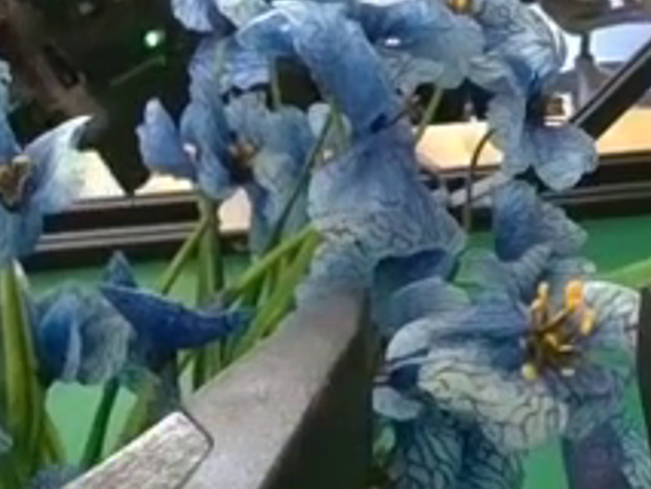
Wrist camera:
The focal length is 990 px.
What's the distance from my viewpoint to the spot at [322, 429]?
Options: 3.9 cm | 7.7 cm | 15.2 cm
7.7 cm
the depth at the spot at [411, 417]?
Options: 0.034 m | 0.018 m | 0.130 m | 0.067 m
0.130 m
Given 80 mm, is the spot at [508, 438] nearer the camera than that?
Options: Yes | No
No
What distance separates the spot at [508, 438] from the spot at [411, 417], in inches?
0.9 in.
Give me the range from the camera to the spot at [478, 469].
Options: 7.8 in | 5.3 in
5.3 in
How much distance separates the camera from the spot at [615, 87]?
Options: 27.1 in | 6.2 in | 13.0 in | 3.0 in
27.1 in
